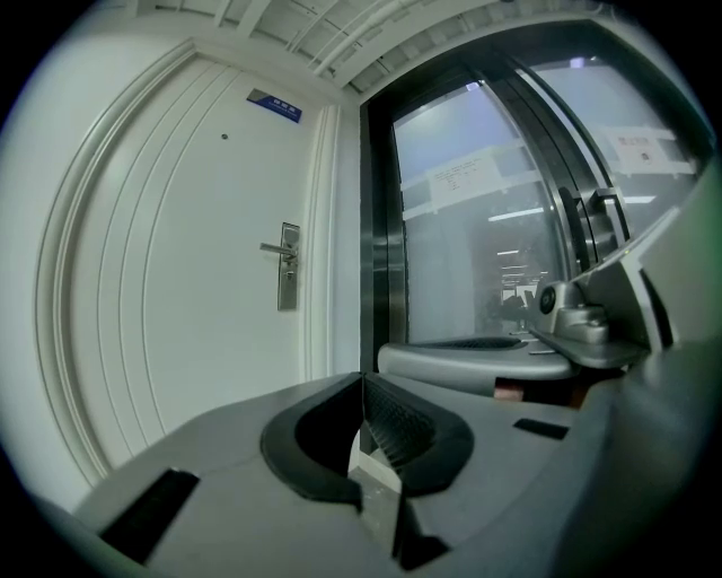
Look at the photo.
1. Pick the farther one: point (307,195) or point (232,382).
point (307,195)
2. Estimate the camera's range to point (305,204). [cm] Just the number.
68.4
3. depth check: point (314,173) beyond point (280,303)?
Yes
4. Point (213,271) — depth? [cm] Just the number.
42.9
